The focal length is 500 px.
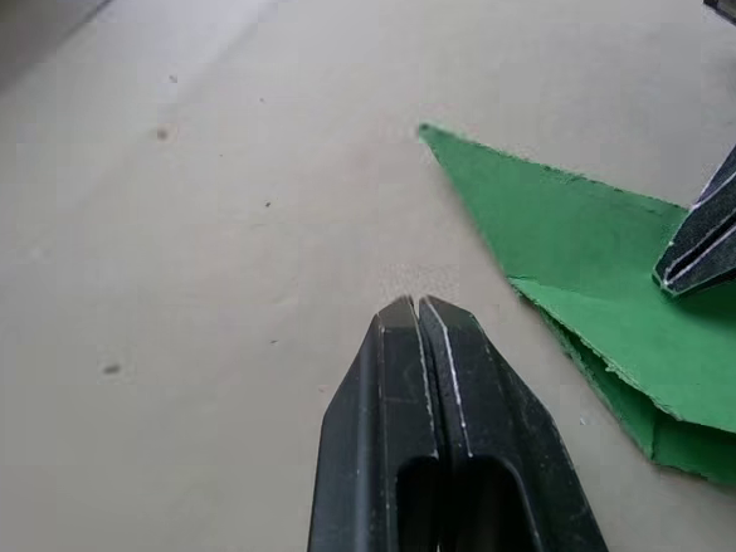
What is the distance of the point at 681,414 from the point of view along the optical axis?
0.304 feet

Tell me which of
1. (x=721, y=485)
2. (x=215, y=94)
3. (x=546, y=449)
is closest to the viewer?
(x=546, y=449)

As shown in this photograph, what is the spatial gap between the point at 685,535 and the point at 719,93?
0.125 meters

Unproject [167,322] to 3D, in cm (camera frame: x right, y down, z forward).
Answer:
(-4.7, 1.1, 11.7)

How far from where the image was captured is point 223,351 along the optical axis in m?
0.113

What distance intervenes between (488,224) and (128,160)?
0.103 metres

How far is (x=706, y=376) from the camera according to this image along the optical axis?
99 millimetres

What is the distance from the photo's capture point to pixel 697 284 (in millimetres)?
104

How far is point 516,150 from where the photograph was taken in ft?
0.444

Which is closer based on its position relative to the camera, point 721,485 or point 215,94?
point 721,485

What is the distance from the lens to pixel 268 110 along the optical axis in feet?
0.497

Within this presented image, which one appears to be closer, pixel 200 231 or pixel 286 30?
pixel 200 231

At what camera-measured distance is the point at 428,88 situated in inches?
5.95

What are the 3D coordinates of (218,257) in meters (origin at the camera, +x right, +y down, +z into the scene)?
(-0.038, -0.005, 0.126)

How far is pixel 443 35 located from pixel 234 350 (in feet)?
0.404

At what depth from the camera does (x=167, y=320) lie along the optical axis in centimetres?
11.8

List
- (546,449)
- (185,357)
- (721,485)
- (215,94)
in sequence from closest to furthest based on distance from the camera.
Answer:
(546,449), (721,485), (185,357), (215,94)

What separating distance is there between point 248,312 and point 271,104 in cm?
7.0

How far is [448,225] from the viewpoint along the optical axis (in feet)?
0.415

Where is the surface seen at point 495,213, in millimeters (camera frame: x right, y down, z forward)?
(32, -16, 125)

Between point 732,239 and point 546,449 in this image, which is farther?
point 732,239

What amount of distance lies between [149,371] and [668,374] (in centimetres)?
11.1

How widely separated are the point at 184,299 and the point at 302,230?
34 mm
